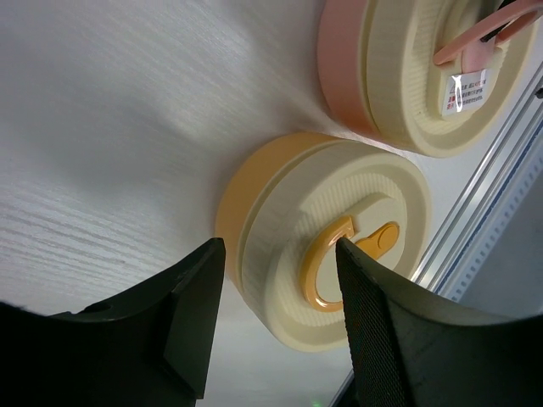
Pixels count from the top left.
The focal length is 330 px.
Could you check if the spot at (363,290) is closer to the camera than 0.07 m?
No
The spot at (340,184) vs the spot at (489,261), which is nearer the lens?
The spot at (340,184)
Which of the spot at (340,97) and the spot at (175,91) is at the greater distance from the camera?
The spot at (340,97)
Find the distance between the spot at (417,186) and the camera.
Roughly 0.178 m
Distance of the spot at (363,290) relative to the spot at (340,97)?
Roughly 0.122 m
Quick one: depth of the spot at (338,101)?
Roughly 0.190 m
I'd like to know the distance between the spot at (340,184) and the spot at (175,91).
Roughly 0.090 m
